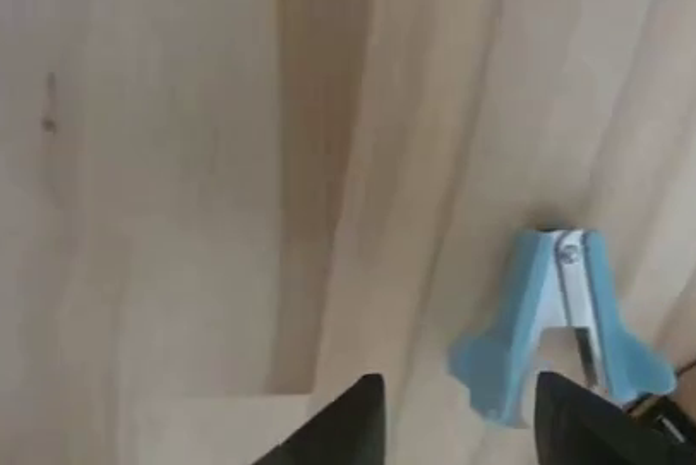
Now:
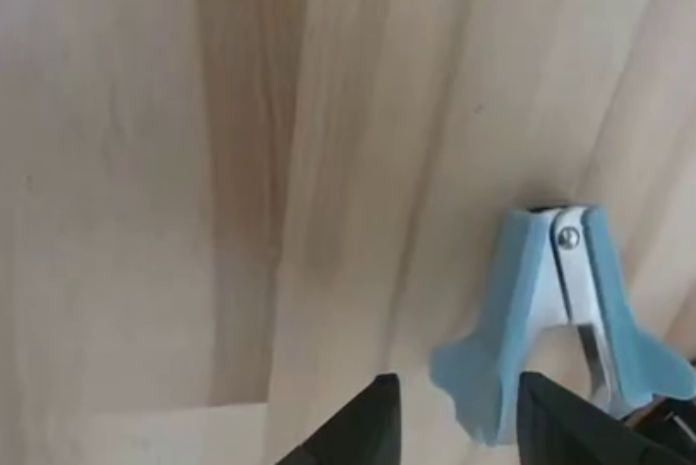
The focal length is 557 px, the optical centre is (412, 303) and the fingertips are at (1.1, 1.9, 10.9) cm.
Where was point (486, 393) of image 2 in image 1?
[495, 382]
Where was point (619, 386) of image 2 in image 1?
[608, 382]
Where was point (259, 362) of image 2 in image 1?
[307, 356]
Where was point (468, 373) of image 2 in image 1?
[481, 365]
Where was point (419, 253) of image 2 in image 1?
[443, 262]
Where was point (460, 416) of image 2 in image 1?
[473, 402]
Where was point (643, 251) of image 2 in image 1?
[634, 267]
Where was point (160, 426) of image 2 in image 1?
[221, 411]
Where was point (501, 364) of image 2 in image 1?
[510, 358]
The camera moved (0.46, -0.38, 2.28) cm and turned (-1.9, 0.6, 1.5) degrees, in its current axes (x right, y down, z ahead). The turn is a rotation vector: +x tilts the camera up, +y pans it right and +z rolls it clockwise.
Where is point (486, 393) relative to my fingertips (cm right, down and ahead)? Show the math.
In image 1: (495, 382)
Lens distortion: small
Without the rotation = (495, 382) rotated by (1.9, -0.6, -1.5) degrees = (491, 361)
Shift in y = 361 - 393 = -32 px
Pixels from centre = 361 - 303 = 58 px
Depth = (focal length * move down - pixels from centre * move ahead) / shift = (557 * (-0.38) - 58 * 2.28) / (-32) = (-211.66 - 132.24) / (-32) = -343.9 / (-32) = 10.7 cm
Right of the camera = (x - centre x) * depth / focal length = (486 - 412) * 10.7 / 557 = 1.4 cm
Down from the camera = (y - centre y) * depth / focal length = (393 - 303) * 10.7 / 557 = 1.7 cm
From the fingertips = (right, down, depth) - fingertips = (1.4, 1.7, 10.7) - (1.1, 1.9, 10.9) = (0.3, -0.2, -0.2) cm
Is that point where the fingertips would close? yes
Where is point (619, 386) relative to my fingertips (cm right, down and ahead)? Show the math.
In image 1: (608, 382)
Lens distortion: small
Without the rotation = (608, 382) rotated by (1.9, -0.6, -1.5) degrees = (602, 358)
Shift in y = 358 - 386 = -28 px
Pixels from centre = 358 - 303 = 55 px
Depth = (focal length * move down - pixels from centre * move ahead) / shift = (557 * (-0.38) - 55 * 2.28) / (-28) = (-211.66 - 125.4) / (-28) = -337.06 / (-28) = 12.0 cm
Right of the camera = (x - centre x) * depth / focal length = (619 - 412) * 12.0 / 557 = 4.5 cm
Down from the camera = (y - centre y) * depth / focal length = (386 - 303) * 12.0 / 557 = 1.8 cm
From the fingertips = (right, down, depth) - fingertips = (4.5, 1.8, 12.0) - (1.1, 1.9, 10.9) = (3.4, -0.1, 1.1) cm
Is that point where the fingertips would close? maybe
